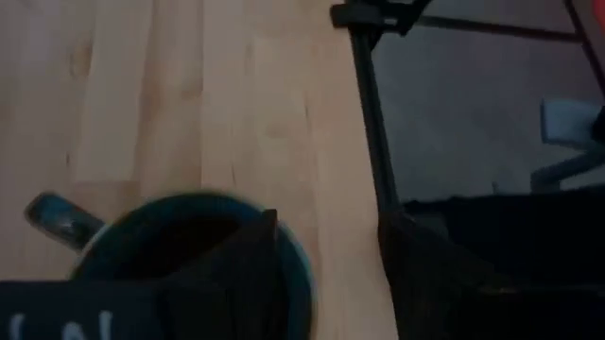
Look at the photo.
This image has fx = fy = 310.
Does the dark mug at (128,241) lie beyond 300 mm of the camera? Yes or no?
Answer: No.
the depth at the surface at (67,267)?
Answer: Estimated at 212 mm.
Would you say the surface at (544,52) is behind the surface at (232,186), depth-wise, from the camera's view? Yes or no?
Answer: Yes.
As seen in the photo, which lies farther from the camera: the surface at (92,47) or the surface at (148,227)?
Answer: Probably the surface at (92,47).
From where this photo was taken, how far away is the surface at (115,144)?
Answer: Its depth is about 243 mm.
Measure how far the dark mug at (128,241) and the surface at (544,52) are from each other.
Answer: Roughly 1968 mm.
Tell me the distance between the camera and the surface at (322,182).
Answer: About 270 mm from the camera.
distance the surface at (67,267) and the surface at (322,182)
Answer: About 199 mm, straight-line.
